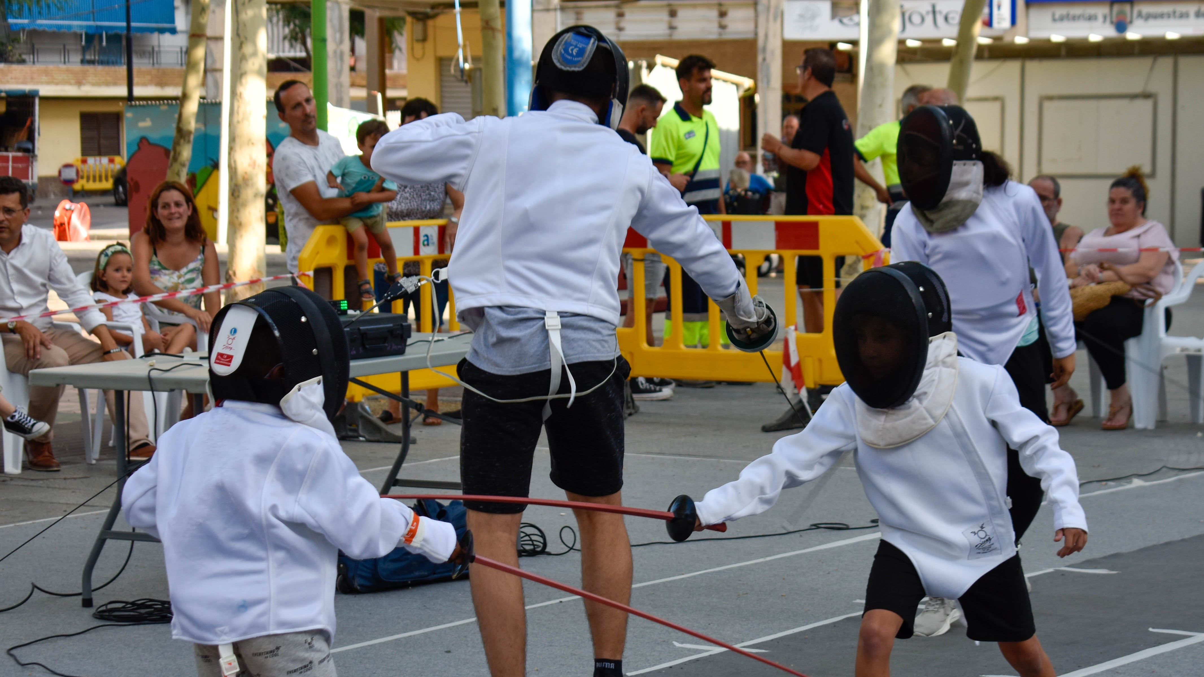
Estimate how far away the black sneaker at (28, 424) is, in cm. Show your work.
Edge pixels: (5, 417), (45, 434)
True span across the view ≈ 21.7 cm
Apparent span = √((45 - 5)² + (434 - 417)²) = 43 px
Focal length ≈ 3250 px
Depth = focal length · true span / apparent span = 3250 · 21.7 / 43 = 1640.1 cm
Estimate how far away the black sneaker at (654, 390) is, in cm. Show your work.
Edge pixels: (630, 388), (672, 388)
True span across the view ≈ 30.8 cm
Apparent span = 672 - 630 = 42 px
Depth = focal length · true span / apparent span = 3250 · 30.8 / 42 = 2383.3 cm
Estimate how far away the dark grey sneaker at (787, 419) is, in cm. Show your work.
Edge pixels: (762, 431), (804, 404)
True span across the view ≈ 31.2 cm
Apparent span = √((804 - 762)² + (431 - 404)²) = 50 px
Depth = focal length · true span / apparent span = 3250 · 31.2 / 50 = 2028.0 cm
